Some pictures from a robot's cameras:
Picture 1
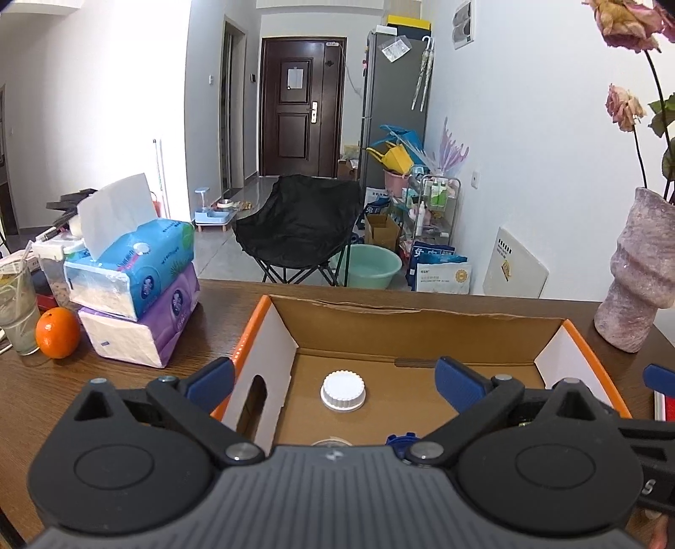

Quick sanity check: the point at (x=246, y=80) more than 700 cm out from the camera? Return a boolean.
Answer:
false
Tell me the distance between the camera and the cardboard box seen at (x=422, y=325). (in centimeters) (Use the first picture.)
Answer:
30 cm
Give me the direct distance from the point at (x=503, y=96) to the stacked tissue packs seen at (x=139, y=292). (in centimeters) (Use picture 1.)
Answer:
159 cm
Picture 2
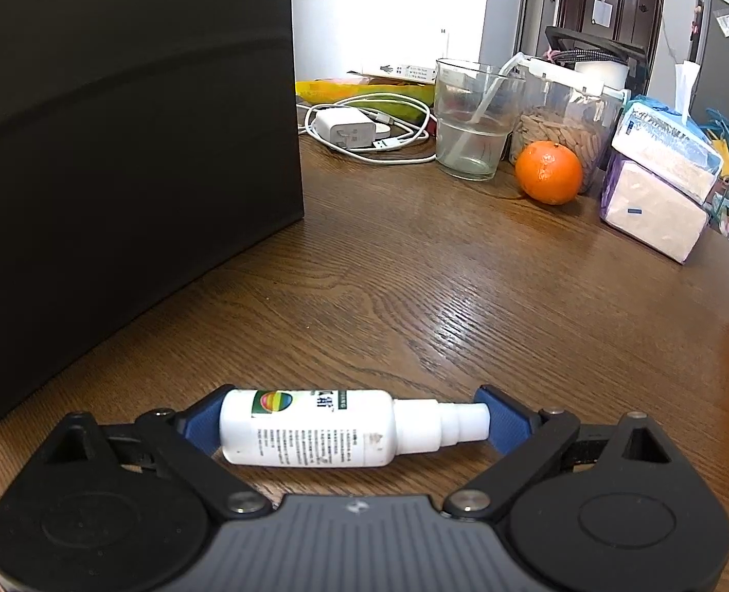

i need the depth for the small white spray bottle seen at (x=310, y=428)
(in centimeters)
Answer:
11 cm
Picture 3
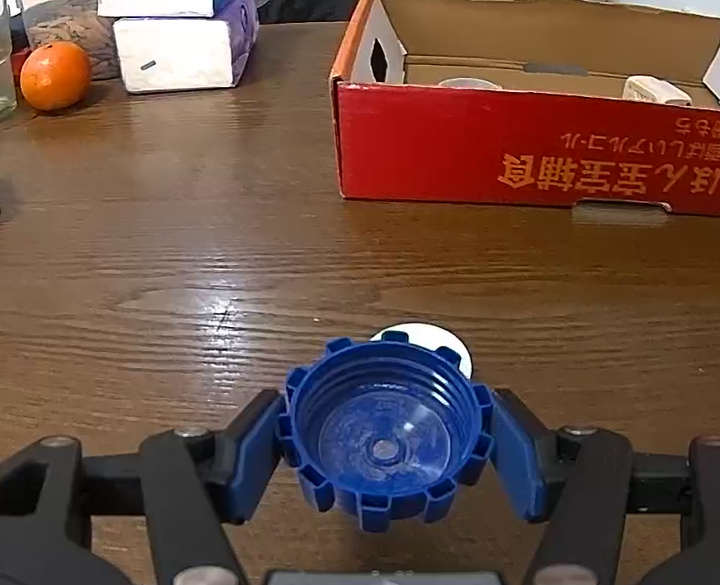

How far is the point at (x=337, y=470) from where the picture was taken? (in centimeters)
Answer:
14 cm
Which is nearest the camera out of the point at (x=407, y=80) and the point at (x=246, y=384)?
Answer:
the point at (x=246, y=384)
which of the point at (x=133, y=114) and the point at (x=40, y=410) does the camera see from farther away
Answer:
the point at (x=133, y=114)
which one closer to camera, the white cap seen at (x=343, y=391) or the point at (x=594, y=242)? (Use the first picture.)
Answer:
the white cap seen at (x=343, y=391)
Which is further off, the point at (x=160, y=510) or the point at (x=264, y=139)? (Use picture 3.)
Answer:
the point at (x=264, y=139)
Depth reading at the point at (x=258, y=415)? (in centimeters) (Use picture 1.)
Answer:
22 cm
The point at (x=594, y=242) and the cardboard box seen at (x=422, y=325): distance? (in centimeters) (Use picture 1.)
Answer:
78 cm
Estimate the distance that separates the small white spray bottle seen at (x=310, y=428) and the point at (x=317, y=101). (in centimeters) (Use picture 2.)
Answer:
47 cm
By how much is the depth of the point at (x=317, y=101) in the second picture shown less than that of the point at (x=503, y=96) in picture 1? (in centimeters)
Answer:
69 cm
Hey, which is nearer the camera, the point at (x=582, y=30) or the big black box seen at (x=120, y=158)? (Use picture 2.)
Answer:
the big black box seen at (x=120, y=158)
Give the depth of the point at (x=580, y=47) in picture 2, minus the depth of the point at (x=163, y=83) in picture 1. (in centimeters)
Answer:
-155 cm
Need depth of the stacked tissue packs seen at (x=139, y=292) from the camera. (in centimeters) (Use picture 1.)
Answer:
25 cm
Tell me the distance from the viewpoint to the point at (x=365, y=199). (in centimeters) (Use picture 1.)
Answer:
274 cm
